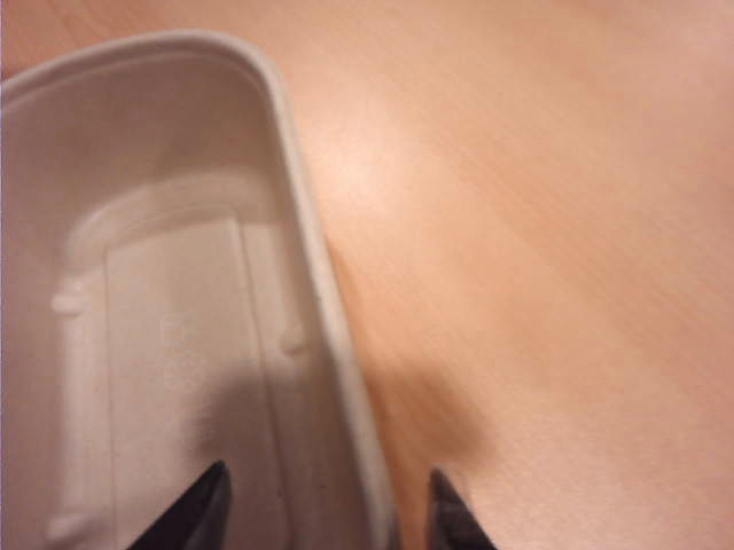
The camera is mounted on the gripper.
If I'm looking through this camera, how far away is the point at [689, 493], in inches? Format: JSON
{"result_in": 5.2}
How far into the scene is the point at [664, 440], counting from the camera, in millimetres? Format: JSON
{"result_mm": 139}
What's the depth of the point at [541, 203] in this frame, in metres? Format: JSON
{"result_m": 0.175}
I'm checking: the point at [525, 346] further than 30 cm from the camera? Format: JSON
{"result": false}
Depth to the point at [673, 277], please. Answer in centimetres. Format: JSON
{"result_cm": 15.8}
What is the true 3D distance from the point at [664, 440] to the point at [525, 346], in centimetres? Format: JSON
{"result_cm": 4.2}
